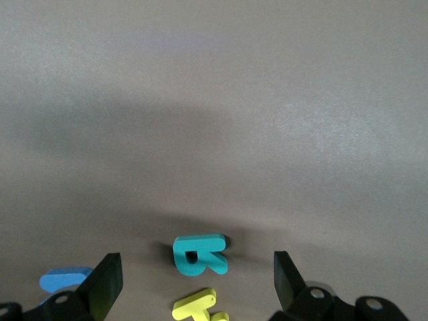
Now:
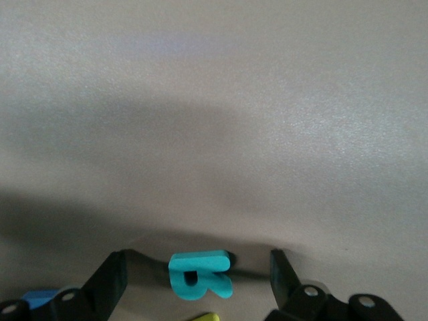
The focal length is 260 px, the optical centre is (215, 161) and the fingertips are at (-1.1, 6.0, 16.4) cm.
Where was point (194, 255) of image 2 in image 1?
[195, 237]
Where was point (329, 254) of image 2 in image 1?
[311, 238]
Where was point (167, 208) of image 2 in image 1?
[171, 197]
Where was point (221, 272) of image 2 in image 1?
[217, 252]
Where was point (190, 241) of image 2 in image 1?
[191, 224]
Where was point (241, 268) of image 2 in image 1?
[235, 249]
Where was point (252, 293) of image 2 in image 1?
[244, 271]
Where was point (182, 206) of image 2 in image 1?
[185, 196]
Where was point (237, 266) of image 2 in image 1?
[231, 247]
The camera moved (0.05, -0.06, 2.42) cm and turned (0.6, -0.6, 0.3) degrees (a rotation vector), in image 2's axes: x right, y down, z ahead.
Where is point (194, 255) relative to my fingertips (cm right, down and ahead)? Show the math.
Same point in image 1: (195, 237)
Lens distortion: small
With the camera's turn undone = (195, 237) rotated by (-0.6, 0.6, -0.3) degrees = (198, 240)
Parallax in y = 240 − 255 = -15 px
Pixels from centre = 240 − 161 = 79 px
Depth = (focal length × move down − pixels from centre × move ahead) ÷ parallax = (260 × (-0.06) − 79 × 2.42) ÷ (-15) = (-15.6 − 191.18) ÷ (-15) = -206.78 ÷ (-15) = 13.8 cm
Right of the camera = (x − centre x) × depth ÷ focal length = (194 − 215) × 13.8 ÷ 260 = -1.1 cm
Down from the camera = (y − centre y) × depth ÷ focal length = (255 − 161) × 13.8 ÷ 260 = 5.0 cm
From the fingertips = (right, down, depth) − fingertips = (-1.1, 5.0, 13.8) − (-1.1, 6.0, 16.4) = (0.0, -1.0, -2.6) cm
Would closing now pinch that exact spot? maybe
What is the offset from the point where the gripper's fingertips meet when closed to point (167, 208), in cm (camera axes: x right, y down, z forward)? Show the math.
Same point in image 1: (171, 197)
Lens distortion: small
With the camera's turn undone = (171, 197) rotated by (-0.6, 0.6, -0.3) degrees = (174, 200)
Parallax in y = 200 − 208 = -8 px, too small to triangulate
Depth ≈ 14.5 cm
Right of the camera = (x − centre x) × depth ÷ focal length = (167 − 215) × 14.5 ÷ 260 = -2.7 cm
Down from the camera = (y − centre y) × depth ÷ focal length = (208 − 161) × 14.5 ÷ 260 = 2.6 cm
From the fingertips = (right, down, depth) − fingertips = (-2.7, 2.6, 14.5) − (-1.1, 6.0, 16.4) = (-1.6, -3.4, -1.9) cm
Would closing now pinch that exact spot? no
